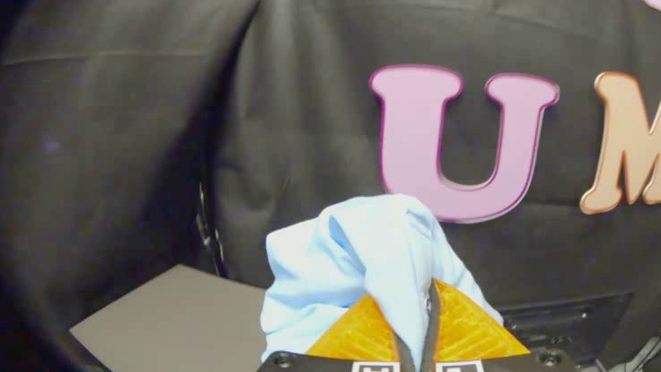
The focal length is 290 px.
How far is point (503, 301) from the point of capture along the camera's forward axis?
0.495 metres

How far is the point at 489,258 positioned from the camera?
0.477m

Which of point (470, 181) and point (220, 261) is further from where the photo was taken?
point (220, 261)

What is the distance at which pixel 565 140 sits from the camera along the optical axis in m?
0.366

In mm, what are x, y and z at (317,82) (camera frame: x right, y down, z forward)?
(-32, -207, 495)

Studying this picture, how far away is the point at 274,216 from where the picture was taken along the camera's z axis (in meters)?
0.566

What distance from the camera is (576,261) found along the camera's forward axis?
423 millimetres

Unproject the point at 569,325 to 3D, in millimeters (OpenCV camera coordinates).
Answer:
(540, 425, 466)

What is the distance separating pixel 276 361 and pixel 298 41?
53.9 cm

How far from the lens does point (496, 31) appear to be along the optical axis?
14.46 inches

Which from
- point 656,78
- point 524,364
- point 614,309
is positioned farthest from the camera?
point 614,309

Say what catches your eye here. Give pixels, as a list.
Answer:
- black cloth wall (128, 129)
- grey tabletop (173, 341)

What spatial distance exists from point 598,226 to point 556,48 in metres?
0.410

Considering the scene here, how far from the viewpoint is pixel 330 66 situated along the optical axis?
48.2cm

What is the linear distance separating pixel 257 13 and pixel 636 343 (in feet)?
4.865

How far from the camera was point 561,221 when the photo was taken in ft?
1.345

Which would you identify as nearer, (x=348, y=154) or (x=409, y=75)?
(x=409, y=75)

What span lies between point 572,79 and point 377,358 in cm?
53.7
